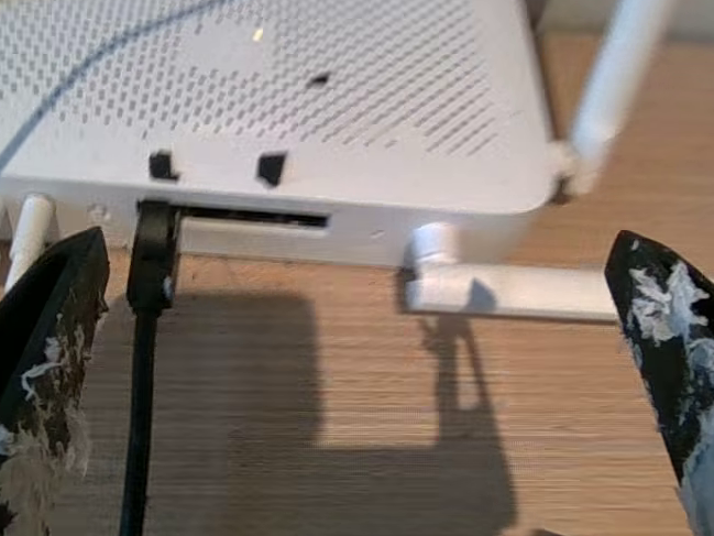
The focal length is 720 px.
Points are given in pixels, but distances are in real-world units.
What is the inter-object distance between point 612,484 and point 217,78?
16.6 cm

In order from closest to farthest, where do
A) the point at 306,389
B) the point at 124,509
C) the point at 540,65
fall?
1. the point at 124,509
2. the point at 306,389
3. the point at 540,65

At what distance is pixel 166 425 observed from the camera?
19.5cm

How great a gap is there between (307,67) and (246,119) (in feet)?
0.09

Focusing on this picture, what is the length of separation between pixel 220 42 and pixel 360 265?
83mm

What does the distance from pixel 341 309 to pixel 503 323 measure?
2.03 inches

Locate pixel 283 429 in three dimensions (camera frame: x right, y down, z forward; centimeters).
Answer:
(-2.1, 4.6, 20.0)

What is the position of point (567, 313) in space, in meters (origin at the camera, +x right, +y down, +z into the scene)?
(0.062, 0.014, 0.219)

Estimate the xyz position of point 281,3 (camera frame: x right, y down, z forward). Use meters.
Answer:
(-0.025, -0.086, 0.233)

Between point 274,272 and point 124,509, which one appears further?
point 274,272

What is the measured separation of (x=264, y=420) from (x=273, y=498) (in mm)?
22

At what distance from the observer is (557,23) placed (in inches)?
11.80

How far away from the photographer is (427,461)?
20.3 cm

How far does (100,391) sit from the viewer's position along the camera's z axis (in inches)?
7.77

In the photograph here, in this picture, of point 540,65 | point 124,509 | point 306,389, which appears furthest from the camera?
point 540,65

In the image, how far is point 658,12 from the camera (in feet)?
0.66

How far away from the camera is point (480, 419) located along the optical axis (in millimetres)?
211

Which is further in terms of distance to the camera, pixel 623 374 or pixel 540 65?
pixel 540 65

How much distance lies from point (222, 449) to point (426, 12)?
0.517 feet

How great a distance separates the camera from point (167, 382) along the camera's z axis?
20.1 centimetres

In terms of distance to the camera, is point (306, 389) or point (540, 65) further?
point (540, 65)

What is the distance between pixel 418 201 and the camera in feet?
0.68

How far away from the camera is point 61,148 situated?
0.633ft
